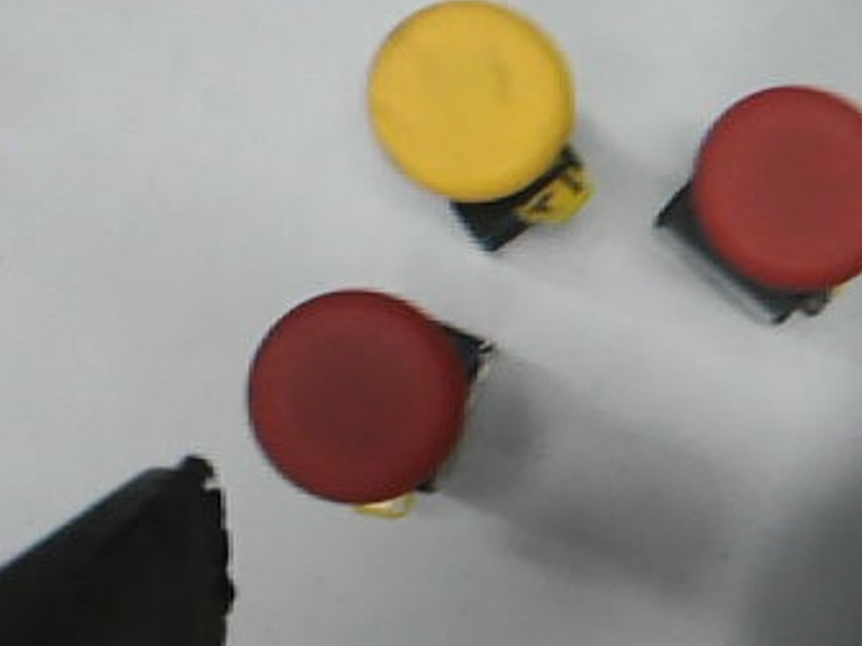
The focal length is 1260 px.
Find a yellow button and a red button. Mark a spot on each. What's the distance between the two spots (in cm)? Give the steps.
Yellow button: at (470, 85), depth ≈ 23.1 cm
Red button: at (357, 396), depth ≈ 22.4 cm
Offset in the image plane ≈ 5.9 cm
Depth offset = 23.1 − 22.4 = 0.7 cm
Straight-line distance = √(offset in the image plane² + depth offset²) = √(5.9² + 0.7²) = 5.9 cm
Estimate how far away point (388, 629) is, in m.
0.29
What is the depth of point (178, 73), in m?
0.31
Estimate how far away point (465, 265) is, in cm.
30.2
